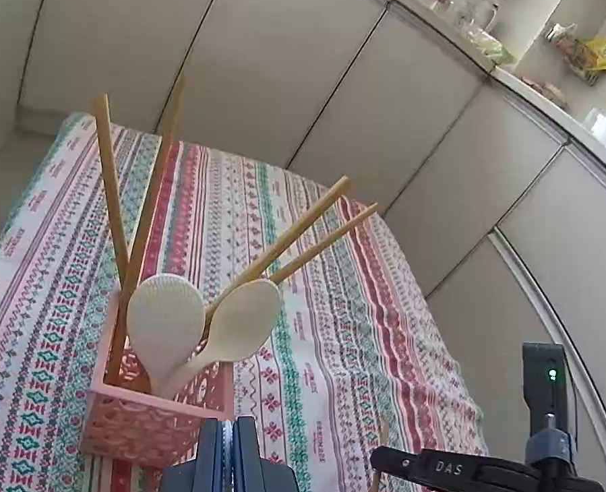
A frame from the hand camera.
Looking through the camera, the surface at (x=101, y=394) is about 17.4 centimeters away.
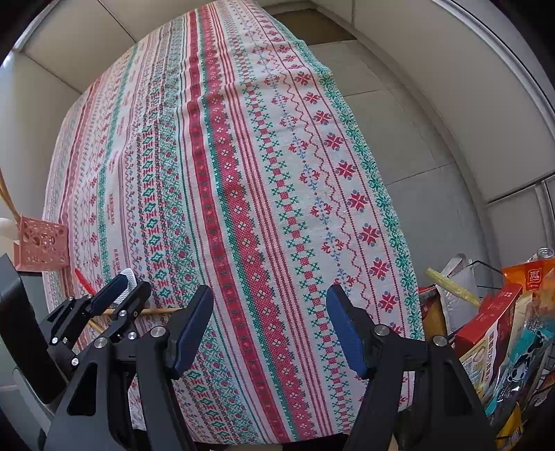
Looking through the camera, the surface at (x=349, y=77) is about 52.3 centimeters away.
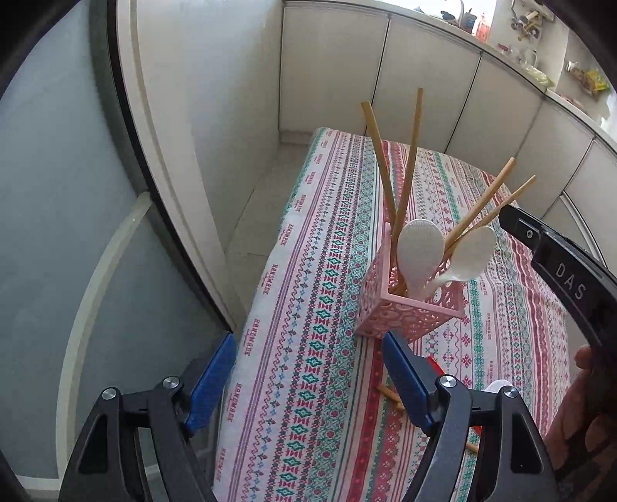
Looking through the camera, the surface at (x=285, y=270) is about 28.9 centimeters away.
